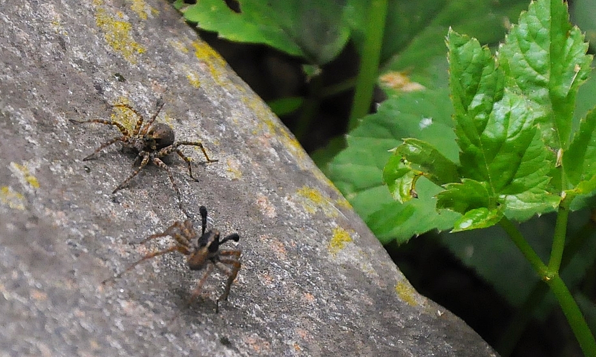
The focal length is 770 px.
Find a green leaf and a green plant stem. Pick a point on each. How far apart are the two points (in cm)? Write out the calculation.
Green leaf: at (377, 154), depth ≈ 12.9 cm
Green plant stem: at (559, 235), depth ≈ 10.6 cm
Difference in the image plane ≈ 2.5 cm
Depth difference = 12.9 - 10.6 = 2.3 cm
Total distance = √(difference in the image plane² + depth difference²) = √(2.5² + 2.3²) = 3.4 cm
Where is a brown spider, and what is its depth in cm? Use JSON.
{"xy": [149, 145], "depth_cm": 11.4}
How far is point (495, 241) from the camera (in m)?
0.139
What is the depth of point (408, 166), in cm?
10.7
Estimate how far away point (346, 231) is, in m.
0.119
